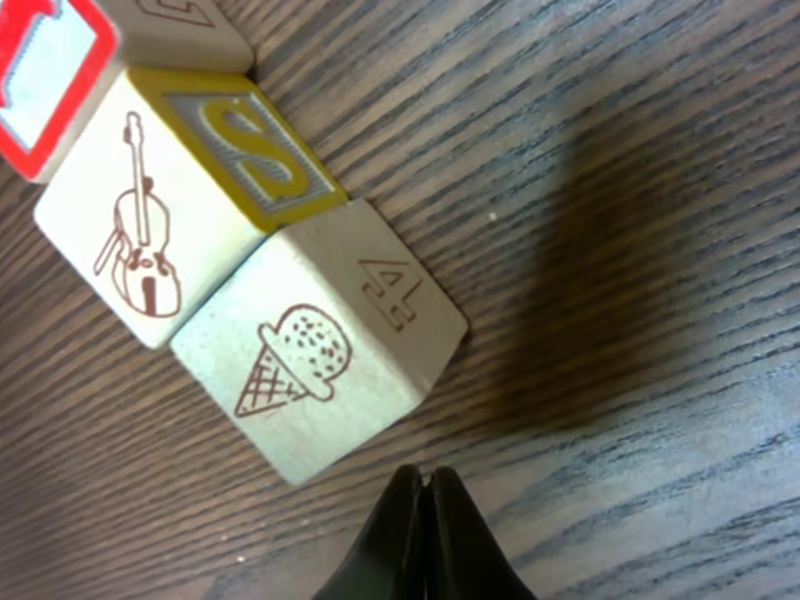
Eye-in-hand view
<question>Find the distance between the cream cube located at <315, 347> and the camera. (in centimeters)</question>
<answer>The depth is 7.7 centimetres.</answer>
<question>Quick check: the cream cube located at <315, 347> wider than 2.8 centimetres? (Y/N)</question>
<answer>Y</answer>
